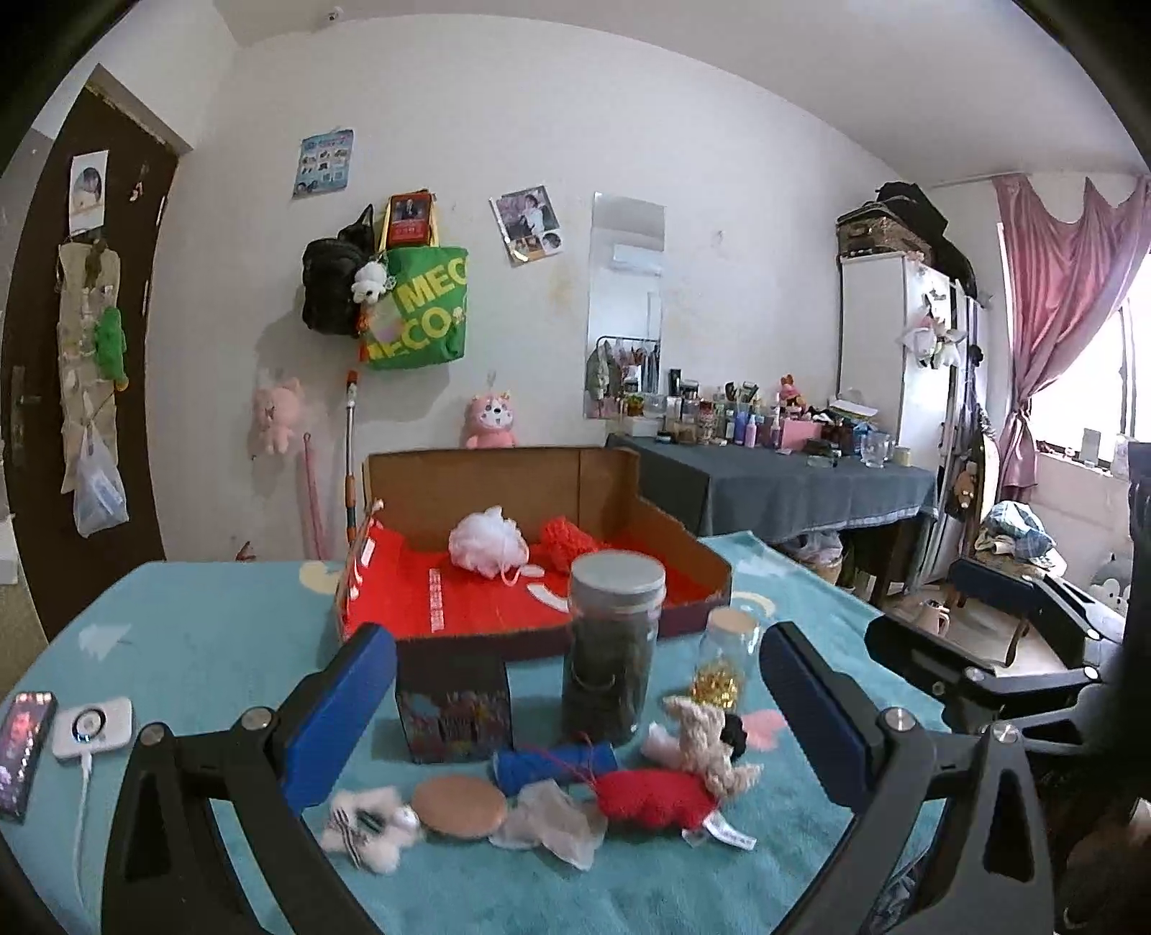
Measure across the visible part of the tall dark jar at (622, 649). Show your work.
Real span ≈ 5.1 cm
Opposite edges: (569, 644), (653, 652)
Span in pixels = √((653 − 569)² + (652 − 644)²) = 84 px
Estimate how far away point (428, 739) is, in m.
0.231
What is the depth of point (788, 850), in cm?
17.0
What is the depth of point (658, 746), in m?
0.245
